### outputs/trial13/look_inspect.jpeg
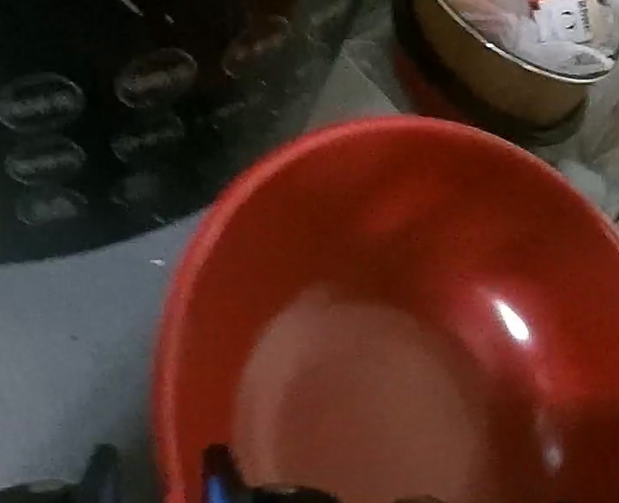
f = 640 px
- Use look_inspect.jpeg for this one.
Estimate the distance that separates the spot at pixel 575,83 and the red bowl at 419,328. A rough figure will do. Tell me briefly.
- Close to 18 inches.
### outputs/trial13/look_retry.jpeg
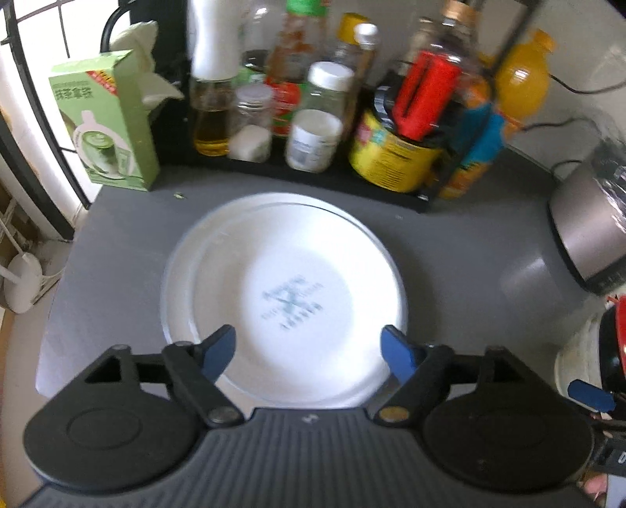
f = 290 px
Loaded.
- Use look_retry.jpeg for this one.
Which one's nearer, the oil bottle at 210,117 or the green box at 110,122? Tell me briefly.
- The green box, I think.
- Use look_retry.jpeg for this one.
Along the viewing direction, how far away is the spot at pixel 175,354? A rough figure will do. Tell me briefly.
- The depth is 3 inches.
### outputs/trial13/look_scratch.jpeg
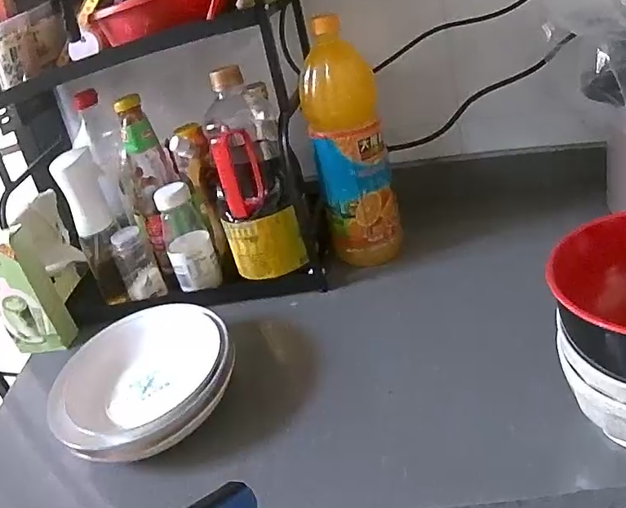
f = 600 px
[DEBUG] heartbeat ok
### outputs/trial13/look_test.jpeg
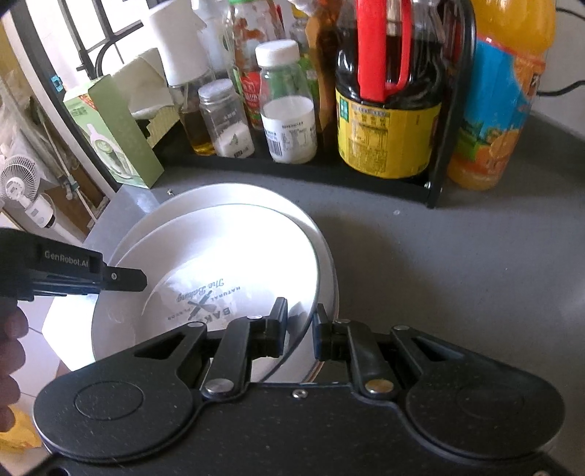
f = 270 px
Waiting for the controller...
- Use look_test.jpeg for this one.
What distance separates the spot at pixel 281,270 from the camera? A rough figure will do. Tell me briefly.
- About 7 inches.
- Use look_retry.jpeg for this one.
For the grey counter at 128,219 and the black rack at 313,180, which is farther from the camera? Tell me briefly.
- The black rack, it's more distant.
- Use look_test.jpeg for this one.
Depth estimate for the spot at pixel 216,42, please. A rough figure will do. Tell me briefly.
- Roughly 10 inches from the viewpoint.
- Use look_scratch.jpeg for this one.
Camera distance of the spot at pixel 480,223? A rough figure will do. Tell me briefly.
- I'd estimate 29 inches.
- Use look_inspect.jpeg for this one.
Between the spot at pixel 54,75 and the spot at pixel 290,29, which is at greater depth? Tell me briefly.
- That's the spot at pixel 290,29.
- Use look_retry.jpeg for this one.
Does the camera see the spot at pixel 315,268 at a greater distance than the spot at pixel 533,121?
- no
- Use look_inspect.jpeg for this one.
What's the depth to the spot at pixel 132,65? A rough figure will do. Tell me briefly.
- About 5 inches from the camera.
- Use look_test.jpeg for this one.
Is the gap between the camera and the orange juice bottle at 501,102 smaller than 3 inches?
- no
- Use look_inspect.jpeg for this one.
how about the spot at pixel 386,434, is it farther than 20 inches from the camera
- no
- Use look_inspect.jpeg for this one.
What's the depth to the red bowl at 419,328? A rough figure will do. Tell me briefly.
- Depth: 9 inches.
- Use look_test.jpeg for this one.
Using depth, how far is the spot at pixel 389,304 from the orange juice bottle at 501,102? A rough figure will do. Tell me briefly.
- About 8 inches.
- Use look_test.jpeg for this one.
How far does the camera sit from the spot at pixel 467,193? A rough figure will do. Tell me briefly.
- About 10 inches.
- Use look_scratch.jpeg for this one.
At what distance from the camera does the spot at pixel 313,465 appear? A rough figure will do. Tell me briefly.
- It's 19 inches away.
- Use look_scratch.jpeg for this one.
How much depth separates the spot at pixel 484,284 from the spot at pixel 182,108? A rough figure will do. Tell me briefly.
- Something like 8 inches.
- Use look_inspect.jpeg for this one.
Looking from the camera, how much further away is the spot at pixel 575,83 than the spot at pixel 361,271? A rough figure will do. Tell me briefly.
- Roughly 14 inches.
